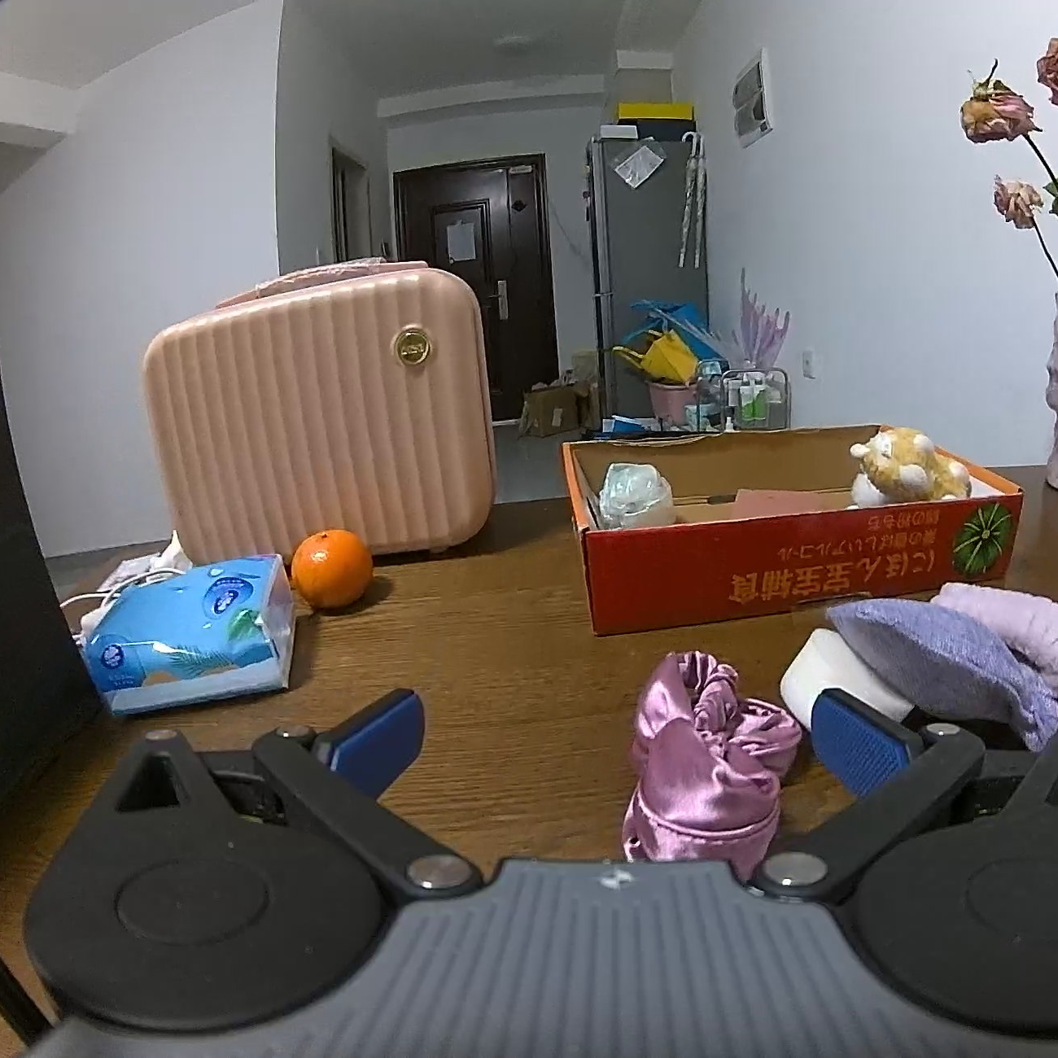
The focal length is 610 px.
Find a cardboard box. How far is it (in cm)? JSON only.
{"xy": [548, 409], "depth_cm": 415.1}
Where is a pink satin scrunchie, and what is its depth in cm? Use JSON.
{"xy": [710, 754], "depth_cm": 19.5}
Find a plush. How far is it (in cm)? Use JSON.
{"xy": [905, 468], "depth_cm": 40.7}
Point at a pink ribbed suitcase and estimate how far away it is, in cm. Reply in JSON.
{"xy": [326, 398], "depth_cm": 42.4}
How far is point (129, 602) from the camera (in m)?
0.299
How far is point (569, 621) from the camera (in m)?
0.394
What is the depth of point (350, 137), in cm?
290.4
